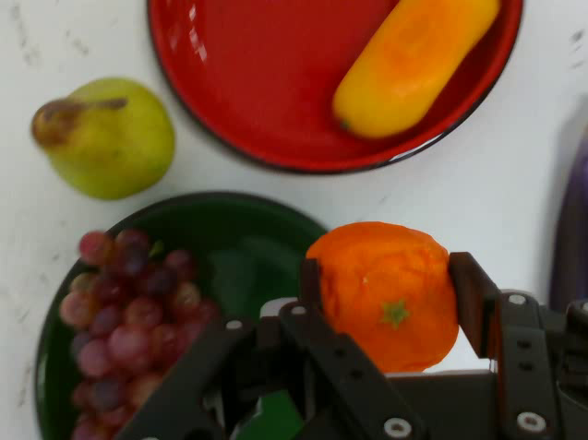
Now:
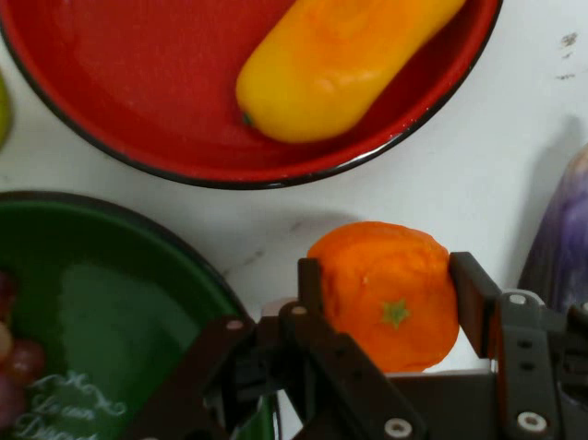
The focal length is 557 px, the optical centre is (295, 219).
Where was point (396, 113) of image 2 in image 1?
[451, 107]
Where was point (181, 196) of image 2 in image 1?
[296, 186]
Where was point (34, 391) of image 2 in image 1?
hidden
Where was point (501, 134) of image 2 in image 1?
[532, 113]
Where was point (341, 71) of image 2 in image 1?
[409, 82]
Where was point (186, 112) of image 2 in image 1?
[294, 125]
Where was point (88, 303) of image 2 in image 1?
[242, 267]
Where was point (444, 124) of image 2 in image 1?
[487, 111]
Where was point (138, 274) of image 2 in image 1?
[277, 242]
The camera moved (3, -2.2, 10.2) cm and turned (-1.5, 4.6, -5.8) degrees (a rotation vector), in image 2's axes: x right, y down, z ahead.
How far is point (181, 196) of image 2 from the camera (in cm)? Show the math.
Match in image 1: (296, 186)
Lens distortion: small
Corrected for the turn = (296, 186) rotated by (1.5, -4.6, 5.8) degrees = (255, 169)
Disparity in x = 255 − 181 = 74 px
Pixels from centre = 255 − 295 = -40 px
Depth = (focal length × move right − pixels from centre × move ahead) / disparity = (557 × 3 − (-40) × 10.2) / 74 = (1671 − (-408)) / 74 = 2079 / 74 = 28.1 cm
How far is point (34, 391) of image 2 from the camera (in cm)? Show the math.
Match in image 1: hidden, so can't triangulate
Depth ≈ 26.1 cm
